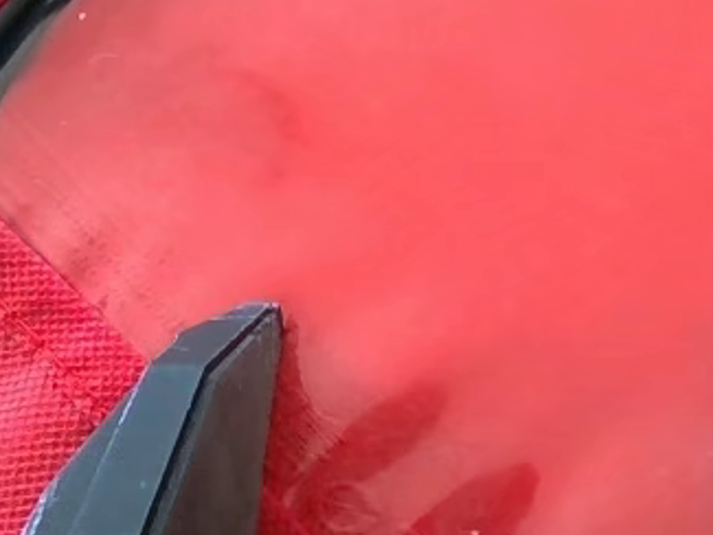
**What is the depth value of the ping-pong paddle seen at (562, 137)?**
13.2 cm.

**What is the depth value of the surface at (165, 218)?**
13.7 cm.

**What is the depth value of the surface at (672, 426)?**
11.7 cm.

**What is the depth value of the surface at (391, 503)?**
11.8 cm.

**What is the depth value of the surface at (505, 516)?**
11.6 cm.

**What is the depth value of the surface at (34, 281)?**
13.1 cm.

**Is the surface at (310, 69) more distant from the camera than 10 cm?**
Yes.

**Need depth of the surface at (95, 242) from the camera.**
13.6 cm.

